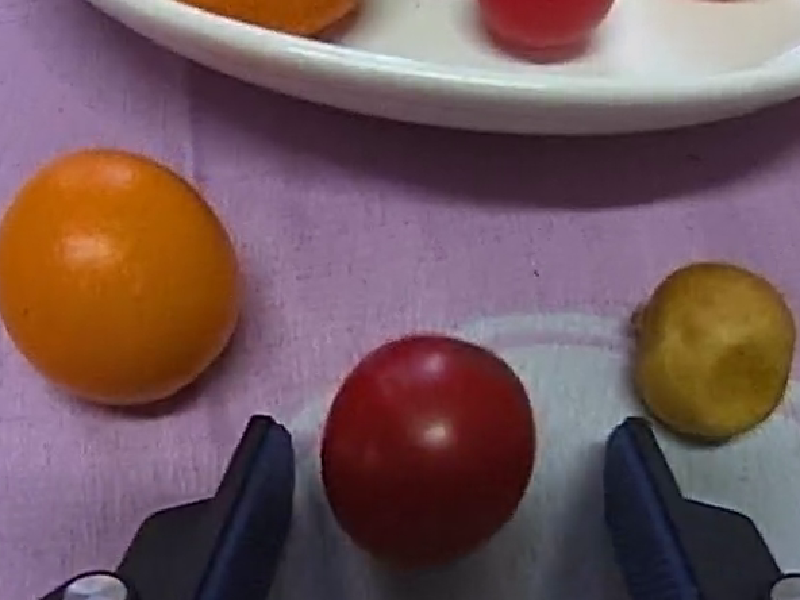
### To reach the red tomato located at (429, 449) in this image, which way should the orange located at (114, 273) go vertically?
down

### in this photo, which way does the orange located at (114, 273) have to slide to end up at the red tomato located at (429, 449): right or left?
right

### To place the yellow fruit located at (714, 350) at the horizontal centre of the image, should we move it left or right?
left

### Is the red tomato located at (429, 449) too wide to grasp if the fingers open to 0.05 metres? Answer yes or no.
No

